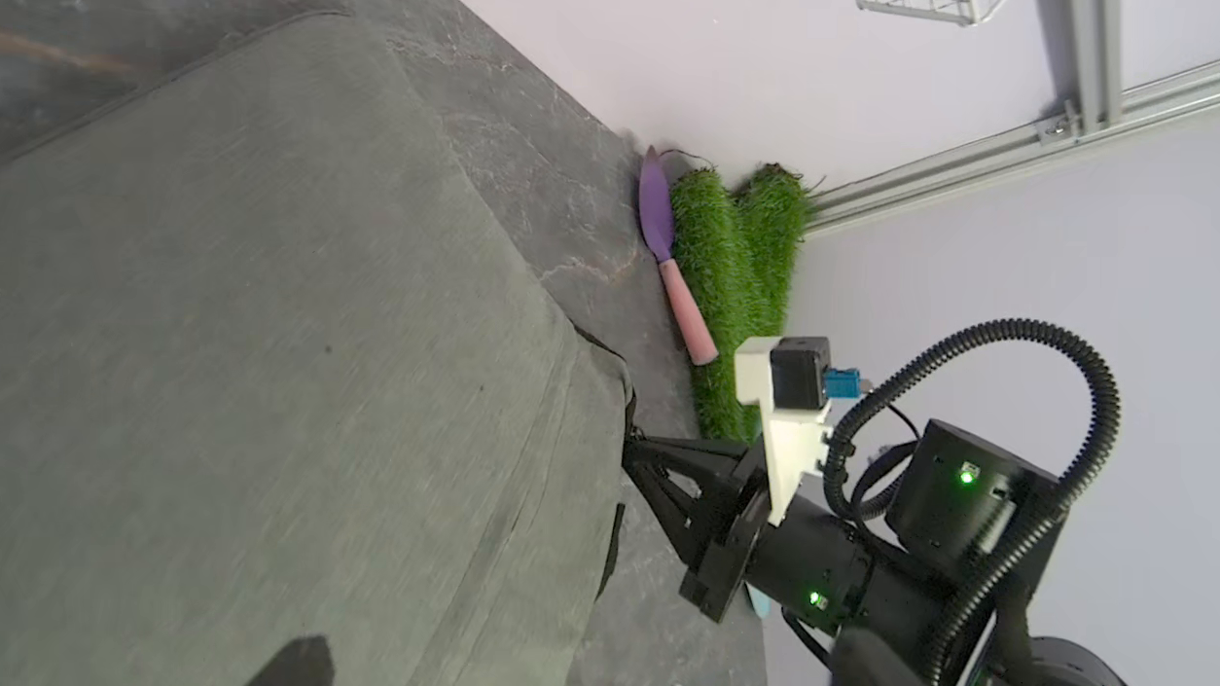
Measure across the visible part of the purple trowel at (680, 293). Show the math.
True size ≈ 19.5 cm
Opposite edges: (642, 166), (701, 364)
Size in pixels = √((701 - 642)² + (364 - 166)²) = 207 px
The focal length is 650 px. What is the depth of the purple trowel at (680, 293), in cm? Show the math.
Depth = focal length · true size / size in pixels = 650 · 19.5 / 207 = 61.2 cm
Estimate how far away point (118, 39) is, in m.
0.293
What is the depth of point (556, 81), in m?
0.610
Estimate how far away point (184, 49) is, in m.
0.316
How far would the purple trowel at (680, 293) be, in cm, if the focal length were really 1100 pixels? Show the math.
Depth = focal length · true size / size in pixels = 1100 · 19.5 / 207 = 103.6 cm
